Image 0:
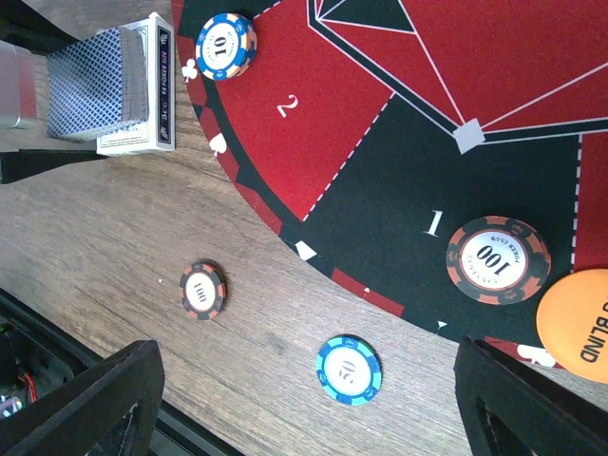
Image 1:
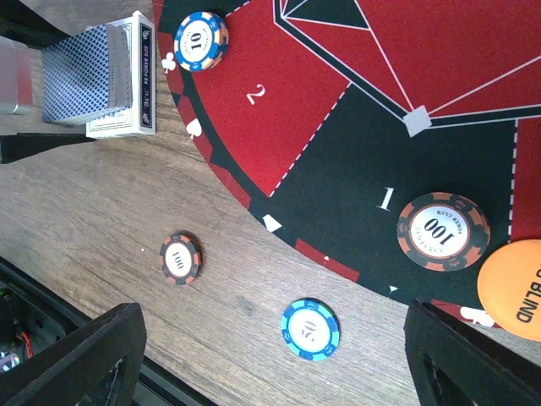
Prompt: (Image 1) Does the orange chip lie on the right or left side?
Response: right

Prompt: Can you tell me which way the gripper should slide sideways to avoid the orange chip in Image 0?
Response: left

